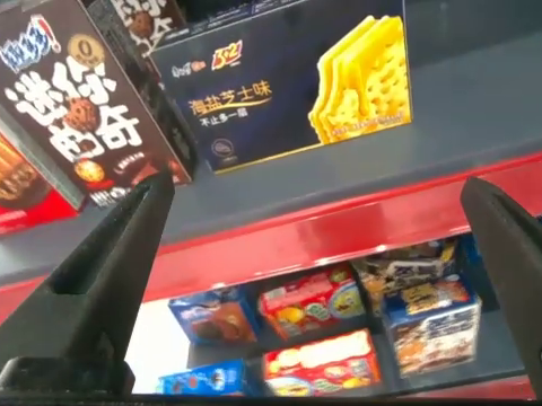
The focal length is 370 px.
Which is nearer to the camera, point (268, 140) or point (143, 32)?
point (268, 140)

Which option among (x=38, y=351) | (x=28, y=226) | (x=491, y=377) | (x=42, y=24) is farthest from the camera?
(x=491, y=377)

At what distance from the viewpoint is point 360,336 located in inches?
21.44

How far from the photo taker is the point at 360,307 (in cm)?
62.3

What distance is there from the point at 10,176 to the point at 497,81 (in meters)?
0.411

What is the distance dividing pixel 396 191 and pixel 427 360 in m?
0.392

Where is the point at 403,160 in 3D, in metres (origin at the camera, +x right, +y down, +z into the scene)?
(0.096, -0.031, 0.264)

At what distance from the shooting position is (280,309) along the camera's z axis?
0.606m

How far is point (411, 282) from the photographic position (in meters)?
0.527

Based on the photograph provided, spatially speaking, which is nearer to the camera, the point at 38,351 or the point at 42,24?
the point at 38,351

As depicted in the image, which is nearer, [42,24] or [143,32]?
[42,24]

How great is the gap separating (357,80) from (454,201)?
11.0 centimetres

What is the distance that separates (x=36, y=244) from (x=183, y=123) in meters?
0.166

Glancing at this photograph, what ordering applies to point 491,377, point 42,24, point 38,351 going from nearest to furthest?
point 38,351 < point 42,24 < point 491,377

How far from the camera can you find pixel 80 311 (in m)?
0.074

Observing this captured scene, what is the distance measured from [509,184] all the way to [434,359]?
0.383m

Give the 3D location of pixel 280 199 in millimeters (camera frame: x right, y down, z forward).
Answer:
(7, -3, 268)

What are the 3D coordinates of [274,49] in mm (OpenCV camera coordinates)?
(3, -104, 251)

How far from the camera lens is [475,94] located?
0.970ft

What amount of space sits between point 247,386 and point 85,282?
0.501 meters

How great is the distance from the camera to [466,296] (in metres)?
0.455

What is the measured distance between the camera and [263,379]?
57.1cm

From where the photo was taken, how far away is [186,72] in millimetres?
260
